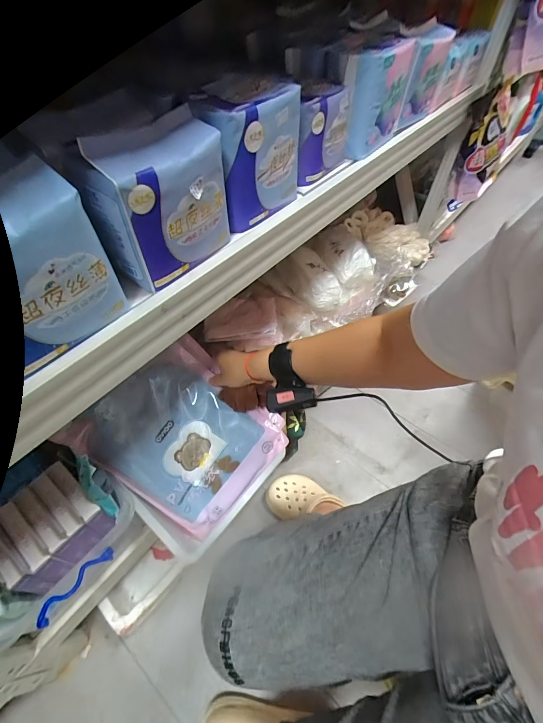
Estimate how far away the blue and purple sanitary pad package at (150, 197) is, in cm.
31.7
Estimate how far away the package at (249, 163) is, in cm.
38.6
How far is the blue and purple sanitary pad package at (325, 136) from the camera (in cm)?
45.0
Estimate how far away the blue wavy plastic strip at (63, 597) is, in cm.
45.4
